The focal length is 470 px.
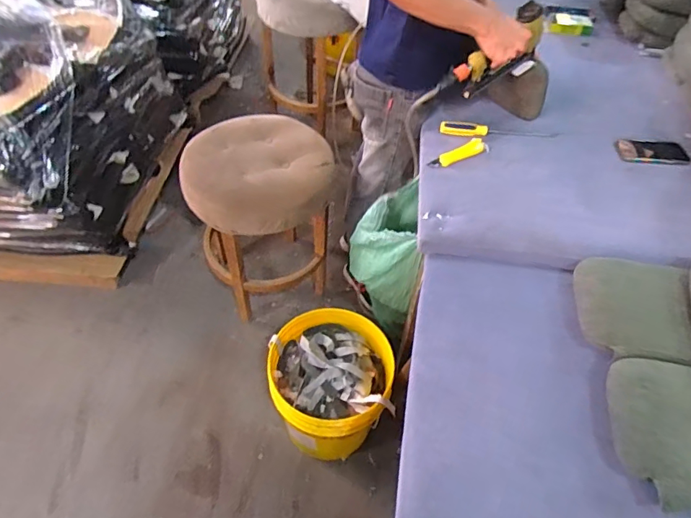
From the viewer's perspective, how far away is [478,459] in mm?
708

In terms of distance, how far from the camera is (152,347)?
1.708 metres

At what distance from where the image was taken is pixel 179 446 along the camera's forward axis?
1.457m

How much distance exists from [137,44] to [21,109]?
0.531m

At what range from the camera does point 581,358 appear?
2.723ft

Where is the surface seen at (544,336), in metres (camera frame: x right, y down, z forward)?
(0.361, 0.140, 0.855)

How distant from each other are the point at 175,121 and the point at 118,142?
40.0 cm

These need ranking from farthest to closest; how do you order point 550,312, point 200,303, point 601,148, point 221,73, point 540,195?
point 221,73, point 200,303, point 601,148, point 540,195, point 550,312

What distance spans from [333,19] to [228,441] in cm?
154.9

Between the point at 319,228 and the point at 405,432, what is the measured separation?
88.8cm

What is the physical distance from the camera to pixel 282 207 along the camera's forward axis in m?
1.386

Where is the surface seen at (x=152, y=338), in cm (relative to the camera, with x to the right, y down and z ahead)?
(-70.9, 29.0, 173.1)

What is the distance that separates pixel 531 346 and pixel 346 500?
0.818 meters

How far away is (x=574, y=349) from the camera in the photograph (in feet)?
2.758

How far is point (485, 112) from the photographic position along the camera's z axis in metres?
1.220

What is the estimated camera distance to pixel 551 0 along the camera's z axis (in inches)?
69.44

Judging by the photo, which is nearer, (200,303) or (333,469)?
(333,469)

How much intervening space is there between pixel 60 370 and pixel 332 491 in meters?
1.026

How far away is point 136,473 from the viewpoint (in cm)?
142.8

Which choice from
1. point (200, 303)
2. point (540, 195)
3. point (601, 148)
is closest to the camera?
point (540, 195)

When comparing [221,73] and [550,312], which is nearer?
[550,312]

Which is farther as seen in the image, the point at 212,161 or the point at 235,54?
the point at 235,54

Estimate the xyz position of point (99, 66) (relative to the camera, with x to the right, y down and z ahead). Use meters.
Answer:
(-0.849, -0.665, 1.630)
